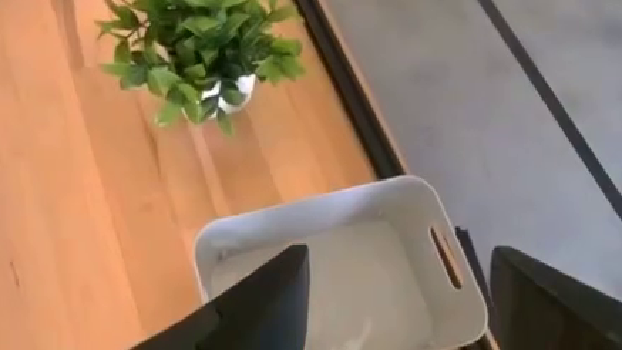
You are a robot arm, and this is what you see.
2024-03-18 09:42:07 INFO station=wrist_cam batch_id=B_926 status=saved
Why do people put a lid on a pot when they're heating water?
A lid traps heat and steam, so the water boils sooner.
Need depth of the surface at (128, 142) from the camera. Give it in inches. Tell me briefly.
Somewhere near 16.9 in.
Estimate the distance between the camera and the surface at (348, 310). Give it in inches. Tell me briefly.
I'd estimate 15.3 in.
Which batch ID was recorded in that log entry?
B_926
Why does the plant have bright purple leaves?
Its leaves are green, not purple.
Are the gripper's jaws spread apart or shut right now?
Open, spread apart
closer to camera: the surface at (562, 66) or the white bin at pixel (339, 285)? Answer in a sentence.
It looks like the white bin at pixel (339, 285) is nearer.
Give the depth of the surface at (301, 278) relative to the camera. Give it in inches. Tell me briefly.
Looks like 3.6 in.
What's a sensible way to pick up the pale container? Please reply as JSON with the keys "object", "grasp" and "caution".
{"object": "pale container", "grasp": "pinch the rim or hold it by the slot in its side", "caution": "lift slowly and keep it level"}
